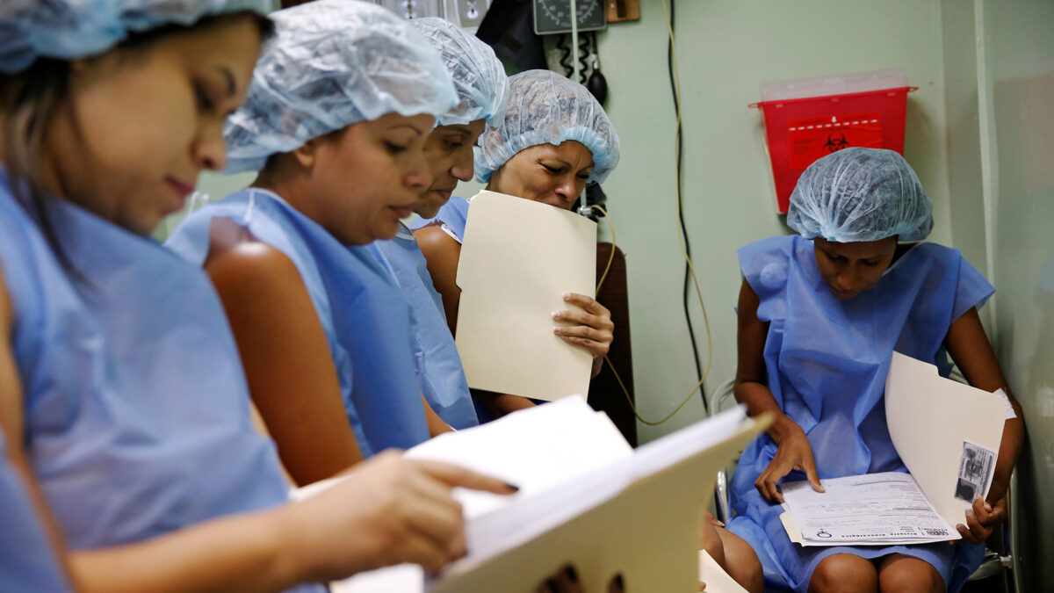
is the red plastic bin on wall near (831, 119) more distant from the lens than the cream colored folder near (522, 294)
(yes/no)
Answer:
Yes
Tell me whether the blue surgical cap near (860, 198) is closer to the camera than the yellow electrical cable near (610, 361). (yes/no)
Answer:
Yes
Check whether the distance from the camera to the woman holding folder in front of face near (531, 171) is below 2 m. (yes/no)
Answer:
Yes
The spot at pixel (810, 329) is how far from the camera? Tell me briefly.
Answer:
Somewhere near 1.74 m.
